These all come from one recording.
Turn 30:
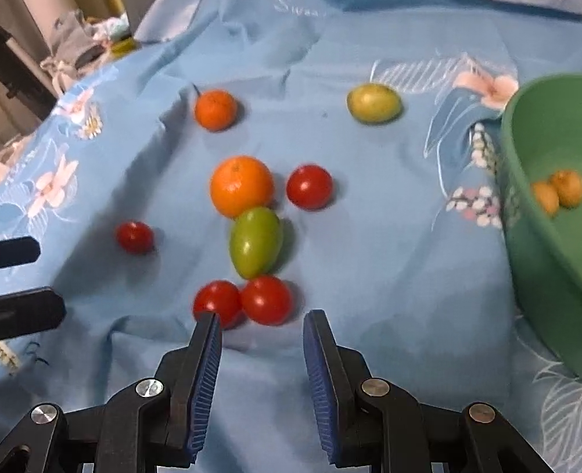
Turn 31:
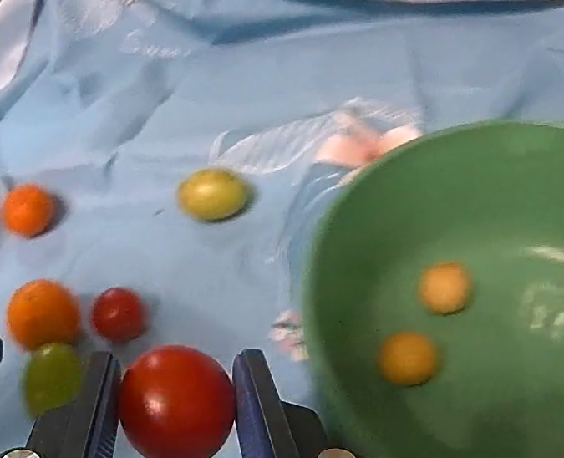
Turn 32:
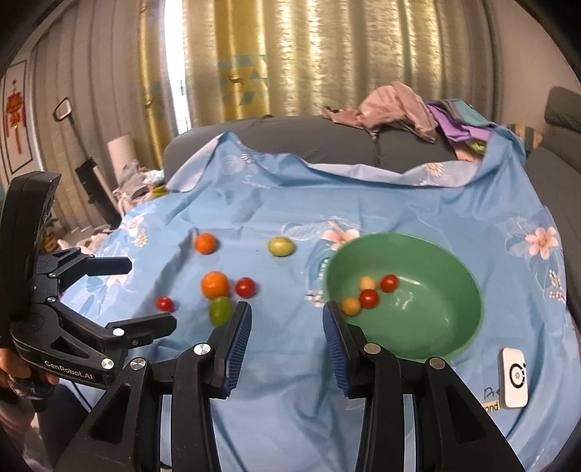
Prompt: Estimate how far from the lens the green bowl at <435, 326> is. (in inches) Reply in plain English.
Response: About 9.7 inches from the camera.

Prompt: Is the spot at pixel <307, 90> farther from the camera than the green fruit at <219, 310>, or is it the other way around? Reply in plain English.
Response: My answer is the spot at pixel <307, 90>.

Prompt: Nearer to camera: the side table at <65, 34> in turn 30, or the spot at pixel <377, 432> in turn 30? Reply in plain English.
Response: Closer: the spot at pixel <377, 432> in turn 30

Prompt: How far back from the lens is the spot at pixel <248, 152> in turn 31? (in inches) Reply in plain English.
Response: 14.4 inches from the camera.

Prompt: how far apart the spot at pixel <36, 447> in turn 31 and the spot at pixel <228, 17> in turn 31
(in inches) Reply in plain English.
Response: I'd say 22.5 inches.

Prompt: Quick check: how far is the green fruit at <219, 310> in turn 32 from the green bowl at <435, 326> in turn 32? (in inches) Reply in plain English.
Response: The distance is about 11.8 inches.

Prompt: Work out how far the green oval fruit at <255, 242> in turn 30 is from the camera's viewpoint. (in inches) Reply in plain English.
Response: It's 8.3 inches away.

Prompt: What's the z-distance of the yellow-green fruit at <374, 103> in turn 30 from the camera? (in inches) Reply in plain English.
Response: Depth: 10.9 inches.

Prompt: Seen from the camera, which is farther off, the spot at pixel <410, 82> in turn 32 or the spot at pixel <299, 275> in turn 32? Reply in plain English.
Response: Farther: the spot at pixel <410, 82> in turn 32

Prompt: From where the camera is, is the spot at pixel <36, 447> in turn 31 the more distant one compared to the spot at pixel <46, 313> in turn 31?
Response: No

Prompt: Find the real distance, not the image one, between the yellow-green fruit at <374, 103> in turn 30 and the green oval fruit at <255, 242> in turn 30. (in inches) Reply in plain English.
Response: The distance is about 6.3 inches.

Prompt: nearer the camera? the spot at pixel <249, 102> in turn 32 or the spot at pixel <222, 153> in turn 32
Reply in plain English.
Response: The spot at pixel <222, 153> in turn 32 is nearer the lens.

